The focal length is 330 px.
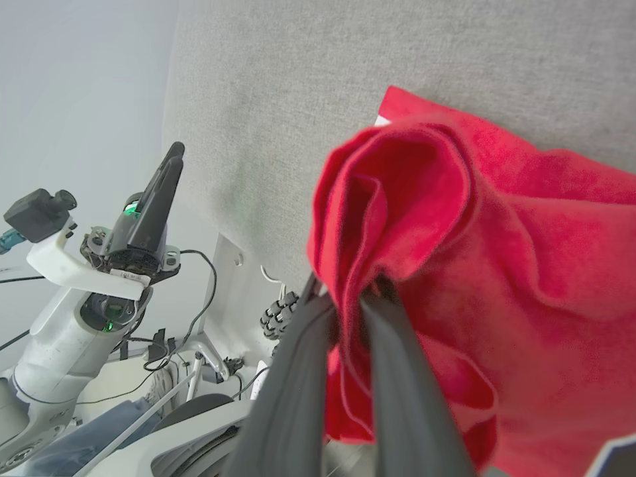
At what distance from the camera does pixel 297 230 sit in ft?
0.973

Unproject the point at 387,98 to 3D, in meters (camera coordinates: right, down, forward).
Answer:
(0.042, -0.084, 0.191)

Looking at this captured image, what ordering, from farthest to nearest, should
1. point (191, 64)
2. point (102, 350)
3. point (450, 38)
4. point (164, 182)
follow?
point (191, 64)
point (102, 350)
point (164, 182)
point (450, 38)

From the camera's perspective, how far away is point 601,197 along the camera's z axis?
0.126 metres

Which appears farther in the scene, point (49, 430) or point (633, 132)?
point (49, 430)

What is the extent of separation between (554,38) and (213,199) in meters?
0.362

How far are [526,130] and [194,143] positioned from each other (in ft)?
1.303

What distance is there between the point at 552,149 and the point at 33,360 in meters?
0.458

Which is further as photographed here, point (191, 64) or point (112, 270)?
point (191, 64)

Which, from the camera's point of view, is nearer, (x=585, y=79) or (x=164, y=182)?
(x=585, y=79)

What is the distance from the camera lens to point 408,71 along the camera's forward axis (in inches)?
7.99

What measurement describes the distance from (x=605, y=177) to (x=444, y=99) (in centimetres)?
9.5

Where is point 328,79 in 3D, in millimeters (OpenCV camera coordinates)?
(8, -126, 255)

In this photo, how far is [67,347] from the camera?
32.3 cm

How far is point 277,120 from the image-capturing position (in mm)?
304

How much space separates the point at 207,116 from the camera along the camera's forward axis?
1.346 ft

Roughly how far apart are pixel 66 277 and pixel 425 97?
304mm

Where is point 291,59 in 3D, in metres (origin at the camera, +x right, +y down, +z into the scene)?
(-0.023, -0.158, 0.287)

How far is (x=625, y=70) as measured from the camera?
12.5 centimetres

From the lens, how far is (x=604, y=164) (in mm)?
125

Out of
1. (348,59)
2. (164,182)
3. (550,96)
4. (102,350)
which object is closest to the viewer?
(550,96)

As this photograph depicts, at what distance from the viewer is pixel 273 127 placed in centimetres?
30.9

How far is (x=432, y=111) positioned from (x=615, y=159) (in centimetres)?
9.0
